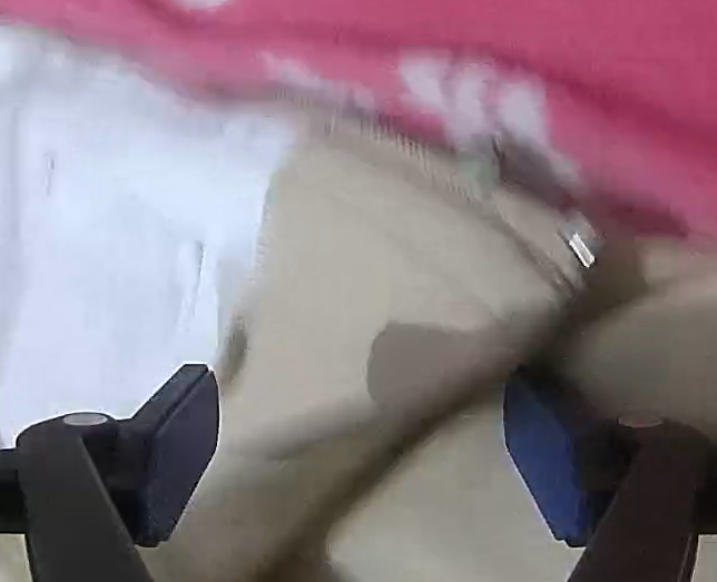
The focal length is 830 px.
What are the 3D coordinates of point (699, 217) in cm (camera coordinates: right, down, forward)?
(5.9, -1.2, 13.5)

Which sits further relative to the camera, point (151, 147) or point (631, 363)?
point (151, 147)

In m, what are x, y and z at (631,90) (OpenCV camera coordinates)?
(0.050, -0.036, 0.143)

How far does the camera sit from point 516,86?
16.3cm

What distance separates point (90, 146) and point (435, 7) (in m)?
0.17

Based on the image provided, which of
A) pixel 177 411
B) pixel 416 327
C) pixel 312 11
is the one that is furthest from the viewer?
pixel 312 11

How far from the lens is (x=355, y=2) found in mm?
196

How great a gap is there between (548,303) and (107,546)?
0.264ft

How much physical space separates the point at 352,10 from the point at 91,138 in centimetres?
14.6

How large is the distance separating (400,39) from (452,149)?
0.03 meters

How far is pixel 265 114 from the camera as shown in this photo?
0.23m

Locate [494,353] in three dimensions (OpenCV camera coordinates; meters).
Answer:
(0.022, 0.010, 0.132)

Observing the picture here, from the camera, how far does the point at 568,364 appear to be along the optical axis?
13.1 centimetres

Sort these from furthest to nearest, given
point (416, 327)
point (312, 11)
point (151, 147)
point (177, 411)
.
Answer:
1. point (151, 147)
2. point (312, 11)
3. point (416, 327)
4. point (177, 411)

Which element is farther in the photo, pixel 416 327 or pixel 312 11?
pixel 312 11

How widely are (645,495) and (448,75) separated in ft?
0.39

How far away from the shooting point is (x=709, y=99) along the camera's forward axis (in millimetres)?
131

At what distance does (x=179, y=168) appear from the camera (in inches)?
10.21

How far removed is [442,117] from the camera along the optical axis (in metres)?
0.18

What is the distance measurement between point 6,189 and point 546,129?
0.997 ft

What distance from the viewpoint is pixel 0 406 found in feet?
1.27

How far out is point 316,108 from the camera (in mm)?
213

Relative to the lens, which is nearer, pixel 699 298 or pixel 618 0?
pixel 699 298
